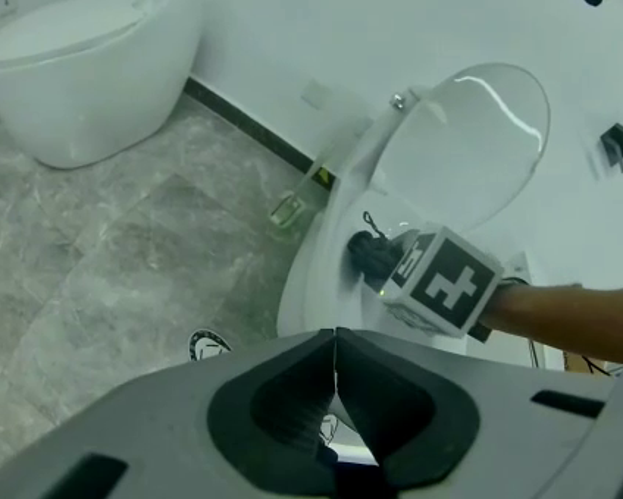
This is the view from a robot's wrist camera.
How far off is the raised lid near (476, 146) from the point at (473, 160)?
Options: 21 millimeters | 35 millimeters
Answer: 35 millimeters
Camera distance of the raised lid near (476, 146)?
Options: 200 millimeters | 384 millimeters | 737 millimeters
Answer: 384 millimeters
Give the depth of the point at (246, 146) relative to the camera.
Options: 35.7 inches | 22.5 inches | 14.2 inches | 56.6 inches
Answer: 35.7 inches
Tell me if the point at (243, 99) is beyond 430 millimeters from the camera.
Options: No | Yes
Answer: Yes
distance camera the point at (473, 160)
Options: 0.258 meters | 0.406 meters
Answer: 0.406 meters
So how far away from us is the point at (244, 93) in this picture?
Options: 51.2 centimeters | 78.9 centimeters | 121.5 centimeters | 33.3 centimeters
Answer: 78.9 centimeters
